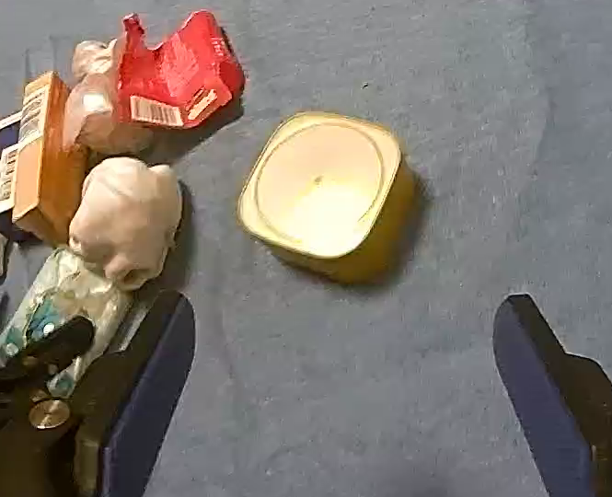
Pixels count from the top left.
Question: How far does the yellow tub at (327, 196) lie from the point of view of this shot?
[A] 128 mm [B] 234 mm
Answer: B

Question: need distance the yellow tub at (327, 196) to the spot at pixel (467, 282)
[A] 69 mm [B] 44 mm
Answer: A

Question: Find the distance between the spot at pixel (467, 282) and the camera.
[A] 351 mm [B] 230 mm [C] 534 mm [D] 151 mm
Answer: B

Question: Determine the distance from the spot at pixel (185, 271) to the spot at pixel (472, 52).
[A] 128 mm [B] 186 mm
Answer: B

